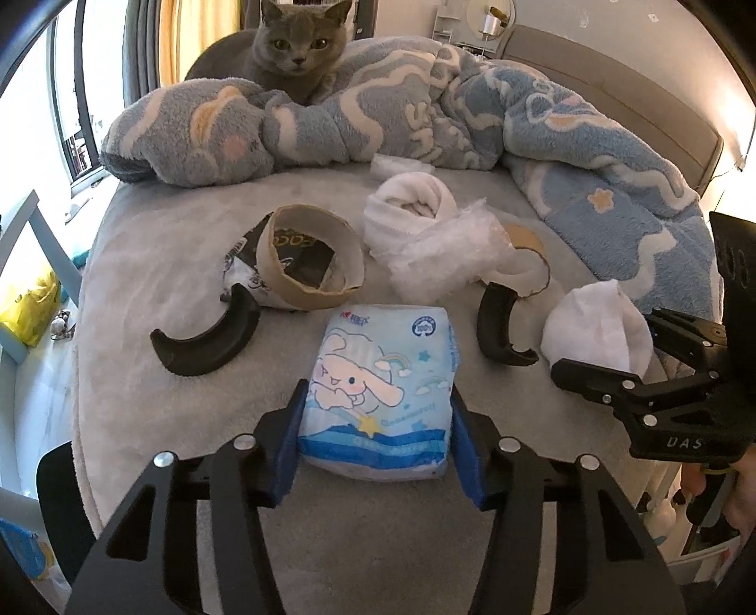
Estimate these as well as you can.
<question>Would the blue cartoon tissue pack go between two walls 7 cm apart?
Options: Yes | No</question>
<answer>Yes</answer>
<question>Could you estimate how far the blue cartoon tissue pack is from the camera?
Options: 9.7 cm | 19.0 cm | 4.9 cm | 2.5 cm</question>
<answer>9.7 cm</answer>
